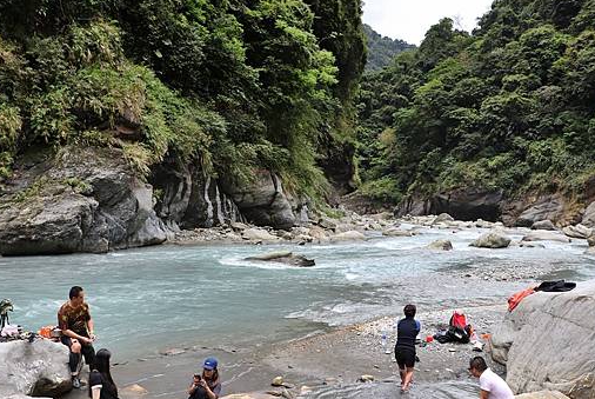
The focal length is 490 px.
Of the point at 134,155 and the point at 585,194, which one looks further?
the point at 585,194

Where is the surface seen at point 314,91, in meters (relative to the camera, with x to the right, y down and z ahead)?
(0.90, -5.79, 26.46)

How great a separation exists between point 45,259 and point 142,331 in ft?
24.6

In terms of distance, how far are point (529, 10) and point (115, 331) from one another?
5297cm

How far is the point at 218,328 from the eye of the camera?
8.03 m

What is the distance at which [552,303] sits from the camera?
5.78 metres

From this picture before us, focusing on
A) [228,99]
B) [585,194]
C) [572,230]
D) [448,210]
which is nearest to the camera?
[228,99]

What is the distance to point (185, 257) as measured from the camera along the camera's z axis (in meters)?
15.5

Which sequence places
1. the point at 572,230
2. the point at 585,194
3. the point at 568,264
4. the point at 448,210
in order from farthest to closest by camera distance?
the point at 448,210, the point at 585,194, the point at 572,230, the point at 568,264

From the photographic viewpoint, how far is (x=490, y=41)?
165 feet

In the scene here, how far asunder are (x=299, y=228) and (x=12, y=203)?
12.9 metres

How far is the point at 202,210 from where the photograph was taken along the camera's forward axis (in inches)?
817

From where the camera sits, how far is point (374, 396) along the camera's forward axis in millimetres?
5437

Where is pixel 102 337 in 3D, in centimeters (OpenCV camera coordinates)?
(-298, 210, 734)

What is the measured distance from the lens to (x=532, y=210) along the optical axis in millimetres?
37589

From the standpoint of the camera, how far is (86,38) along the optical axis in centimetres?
1689

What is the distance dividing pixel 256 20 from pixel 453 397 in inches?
881

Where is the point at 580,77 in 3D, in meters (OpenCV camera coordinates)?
(21.16, -9.14, 37.56)

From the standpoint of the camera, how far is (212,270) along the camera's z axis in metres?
13.5

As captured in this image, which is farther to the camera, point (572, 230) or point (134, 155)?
point (572, 230)

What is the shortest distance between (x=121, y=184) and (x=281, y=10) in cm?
1376

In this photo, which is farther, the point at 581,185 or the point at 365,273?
the point at 581,185

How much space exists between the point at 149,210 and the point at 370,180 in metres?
43.7
